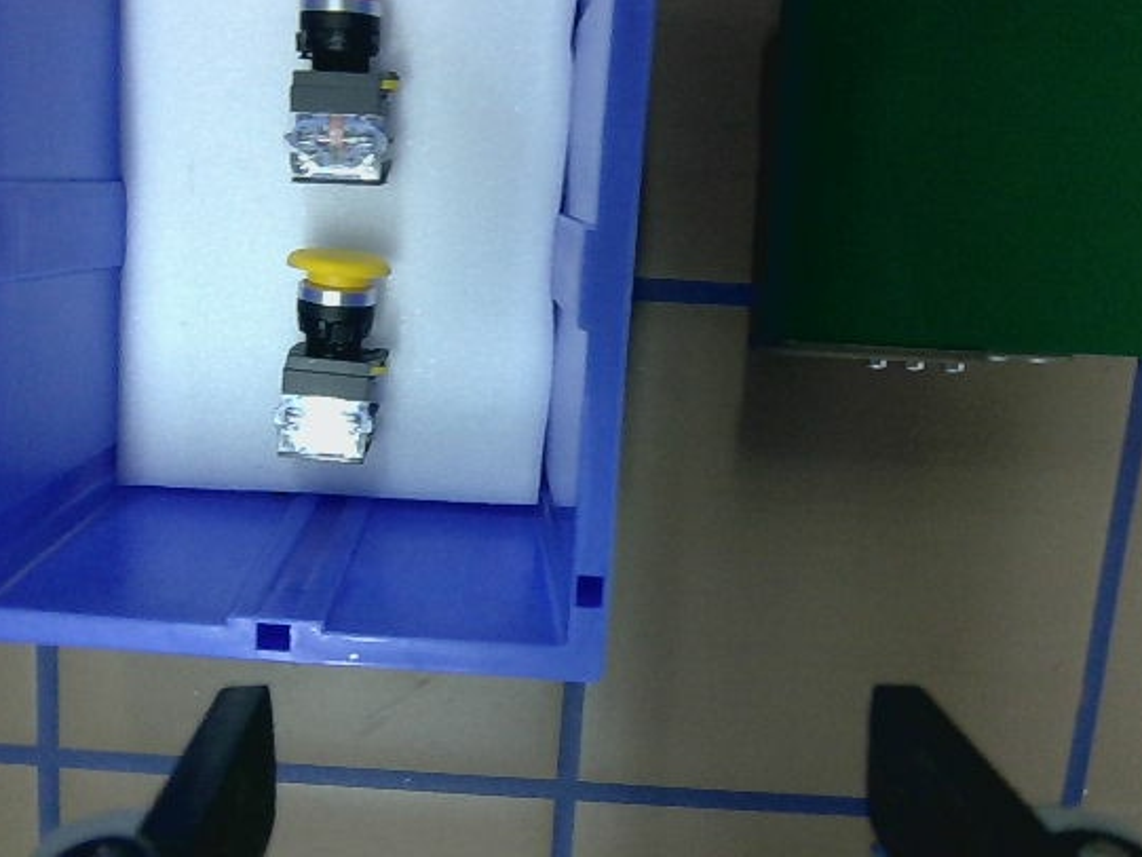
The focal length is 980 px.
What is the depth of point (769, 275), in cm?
35.7
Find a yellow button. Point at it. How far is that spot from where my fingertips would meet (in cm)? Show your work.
Where the fingertips would meet: at (579, 705), depth ~ 16.0 cm
Yellow button: at (332, 267), depth ~ 35.9 cm
Ahead = object depth - fingertip depth = 35.9 - 16.0 = 19.9 cm
Right of the fingertips ~ -7.5 cm
Down from the fingertips ~ -9.0 cm
Distance = sqrt(ahead**2 + right**2 + down**2) = sqrt(19.9**2 + (-7.5)**2 + (-9.0)**2) = 23.1 cm
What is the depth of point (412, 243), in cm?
38.7
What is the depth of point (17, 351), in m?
0.311
